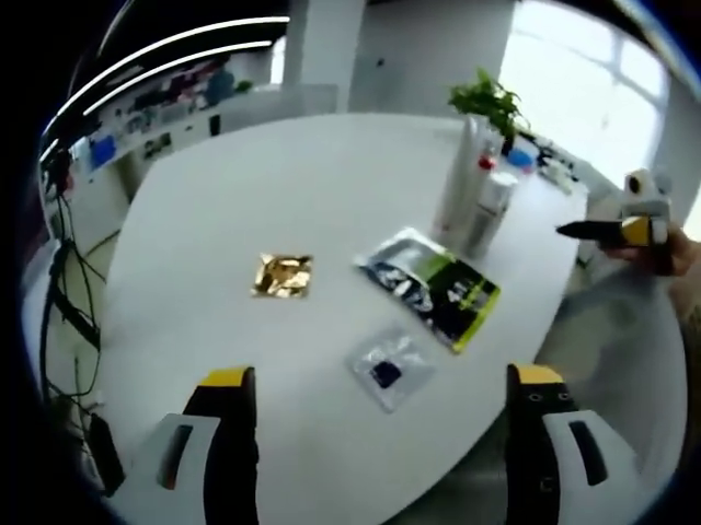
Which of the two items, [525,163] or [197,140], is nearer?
[525,163]

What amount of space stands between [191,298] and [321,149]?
495 mm

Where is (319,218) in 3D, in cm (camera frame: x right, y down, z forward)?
(-7.9, -7.6, 33.4)

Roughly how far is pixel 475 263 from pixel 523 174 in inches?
26.88

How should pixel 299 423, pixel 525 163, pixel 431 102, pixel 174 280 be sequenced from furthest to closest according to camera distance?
pixel 431 102
pixel 525 163
pixel 174 280
pixel 299 423

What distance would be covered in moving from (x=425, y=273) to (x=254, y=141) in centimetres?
68.6

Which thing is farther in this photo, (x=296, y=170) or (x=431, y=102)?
(x=431, y=102)

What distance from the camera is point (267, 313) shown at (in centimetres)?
21.8

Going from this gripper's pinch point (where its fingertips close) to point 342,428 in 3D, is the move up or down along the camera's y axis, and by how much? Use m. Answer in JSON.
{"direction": "down", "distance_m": 0.077}

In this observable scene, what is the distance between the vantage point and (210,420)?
0.176 ft

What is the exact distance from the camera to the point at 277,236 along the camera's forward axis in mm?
296

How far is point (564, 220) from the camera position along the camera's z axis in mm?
494

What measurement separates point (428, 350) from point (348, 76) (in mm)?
2975

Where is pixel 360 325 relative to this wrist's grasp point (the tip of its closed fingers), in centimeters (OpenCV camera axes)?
(-0.9, 0.5, 9.9)

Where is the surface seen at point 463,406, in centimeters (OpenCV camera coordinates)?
(8.3, 12.5, 17.3)

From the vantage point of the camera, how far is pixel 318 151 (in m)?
0.54

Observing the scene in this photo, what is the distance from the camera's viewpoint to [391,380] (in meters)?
0.19

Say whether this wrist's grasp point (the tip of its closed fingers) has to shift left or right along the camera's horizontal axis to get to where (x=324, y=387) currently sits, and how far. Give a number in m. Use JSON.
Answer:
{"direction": "left", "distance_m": 0.038}

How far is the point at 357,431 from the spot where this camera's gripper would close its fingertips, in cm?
8.6

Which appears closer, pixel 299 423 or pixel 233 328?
pixel 299 423

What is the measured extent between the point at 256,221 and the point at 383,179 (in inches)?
10.30

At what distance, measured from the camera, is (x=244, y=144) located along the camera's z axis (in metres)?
0.58

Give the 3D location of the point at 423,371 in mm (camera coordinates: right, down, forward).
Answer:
(47, 94, 196)

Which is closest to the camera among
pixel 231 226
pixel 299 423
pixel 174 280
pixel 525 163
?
pixel 299 423

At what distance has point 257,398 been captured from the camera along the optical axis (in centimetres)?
15.9

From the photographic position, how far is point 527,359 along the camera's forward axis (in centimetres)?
20.7

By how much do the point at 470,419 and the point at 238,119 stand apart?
50.83 inches
